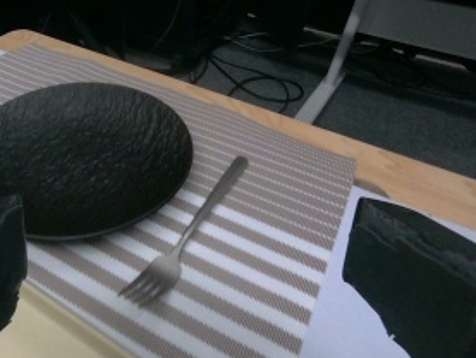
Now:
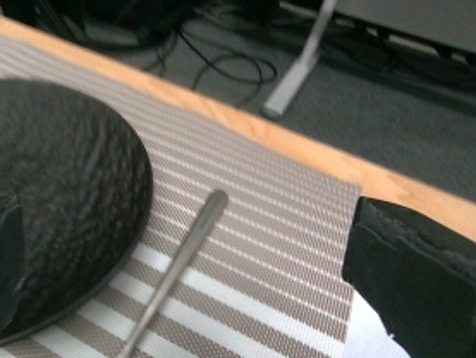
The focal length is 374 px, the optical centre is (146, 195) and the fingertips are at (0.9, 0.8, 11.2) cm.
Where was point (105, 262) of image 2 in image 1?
[160, 196]
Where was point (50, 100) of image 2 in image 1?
[116, 97]
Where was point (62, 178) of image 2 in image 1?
[127, 147]
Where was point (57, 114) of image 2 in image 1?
[121, 106]
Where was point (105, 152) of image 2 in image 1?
[158, 130]
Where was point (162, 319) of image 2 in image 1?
[200, 234]
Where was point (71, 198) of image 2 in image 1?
[134, 160]
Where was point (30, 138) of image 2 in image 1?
[102, 122]
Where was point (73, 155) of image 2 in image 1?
[134, 133]
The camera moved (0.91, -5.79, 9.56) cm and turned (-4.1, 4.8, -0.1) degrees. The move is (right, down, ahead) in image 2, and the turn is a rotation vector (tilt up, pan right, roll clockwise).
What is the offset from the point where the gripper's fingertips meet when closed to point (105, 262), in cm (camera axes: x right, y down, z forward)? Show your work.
In image 1: (160, 196)
Lens distortion: small
Corrected for the turn = (160, 196) rotated by (4.1, -4.8, 0.1) degrees = (129, 169)
Shift in y = 169 − 262 = -93 px
Pixels from centre = 169 − 195 = -26 px
Depth = (focal length × move down − pixels from centre × move ahead) / shift = (374 × (-5.79) − (-26) × 9.56) / (-93) = (-2165.46 − (-248.56)) / (-93) = -1916.9 / (-93) = 20.6 cm
Right of the camera = (x − centre x) × depth / focal length = (105 − 146) × 20.6 / 374 = -2.3 cm
Down from the camera = (y − centre y) × depth / focal length = (262 − 195) × 20.6 / 374 = 3.7 cm
From the fingertips = (right, down, depth) − fingertips = (-2.3, 3.7, 20.6) − (0.9, 0.8, 11.2) = (-3.2, 2.9, 9.4) cm
Is that point where the fingertips would close? no
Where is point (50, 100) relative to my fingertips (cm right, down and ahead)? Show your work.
In image 1: (116, 97)
Lens distortion: small
Corrected for the turn = (116, 97) rotated by (4.1, -4.8, 0.1) degrees = (83, 67)
Shift in x = 83 − 50 = 33 px
Pixels from centre = 83 − 146 = -63 px
Depth = (focal length × move right − pixels from centre × move ahead) / shift = (374 × 0.91 − (-63) × 9.56) / 33 = (340.34 − (-602.28)) / 33 = 942.62 / 33 = 28.6 cm
Right of the camera = (x − centre x) × depth / focal length = (50 − 146) × 28.6 / 374 = -7.3 cm
Down from the camera = (y − centre y) × depth / focal length = (100 − 195) × 28.6 / 374 = -7.3 cm
From the fingertips = (right, down, depth) − fingertips = (-7.3, -7.3, 28.6) − (0.9, 0.8, 11.2) = (-8.2, -8.1, 17.4) cm
Is that point where the fingertips would close? no
